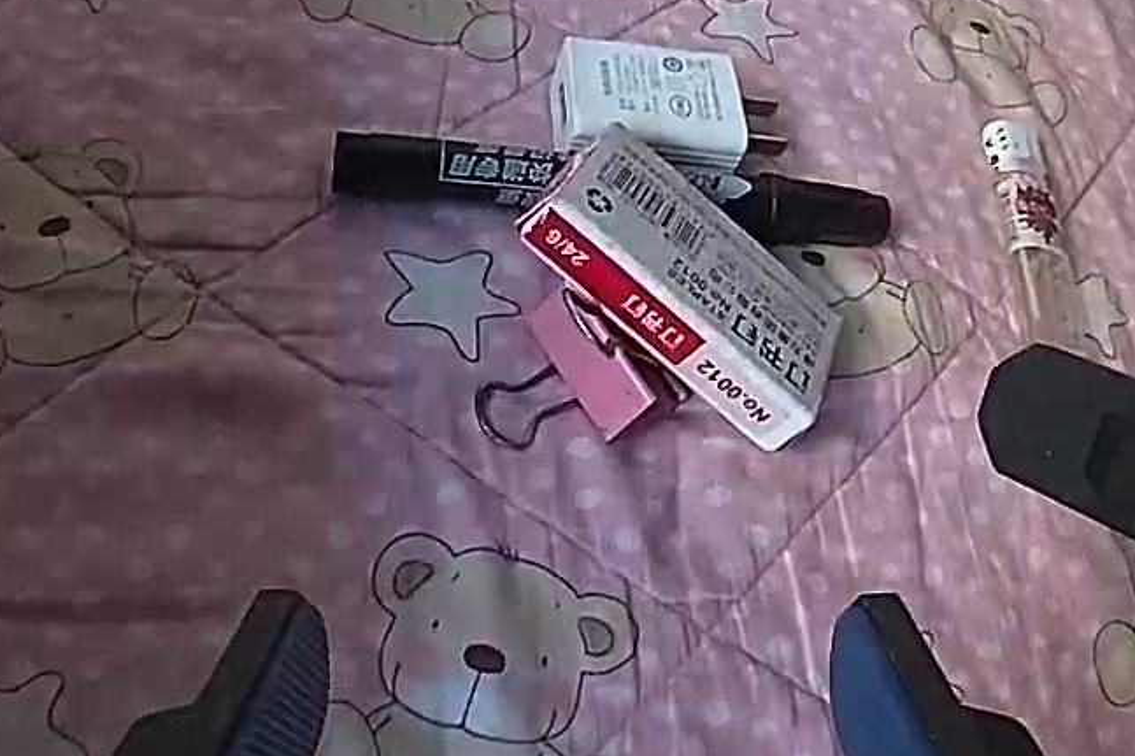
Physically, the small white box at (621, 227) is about 6.9 cm in length.
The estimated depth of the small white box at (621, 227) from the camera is 20.8 cm.
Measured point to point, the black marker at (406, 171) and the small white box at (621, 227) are 5.4 cm apart.
